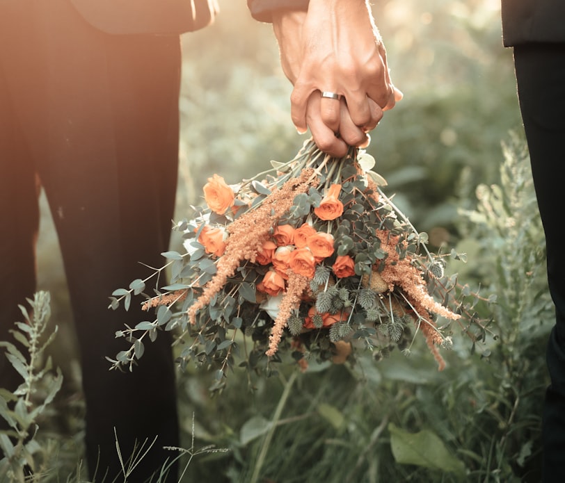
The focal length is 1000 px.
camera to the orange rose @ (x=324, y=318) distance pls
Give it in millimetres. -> Approx. 1134 millimetres.
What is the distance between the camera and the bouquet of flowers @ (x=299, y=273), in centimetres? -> Approx. 110.0 centimetres.
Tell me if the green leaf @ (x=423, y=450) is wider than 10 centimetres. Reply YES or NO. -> NO.
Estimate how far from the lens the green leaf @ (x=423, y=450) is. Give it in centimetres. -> Approx. 138.5 centimetres.
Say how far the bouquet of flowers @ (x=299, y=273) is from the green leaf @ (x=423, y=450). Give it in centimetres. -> Approx. 42.1 centimetres.
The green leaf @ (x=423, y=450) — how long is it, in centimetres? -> Approx. 11.2 centimetres.
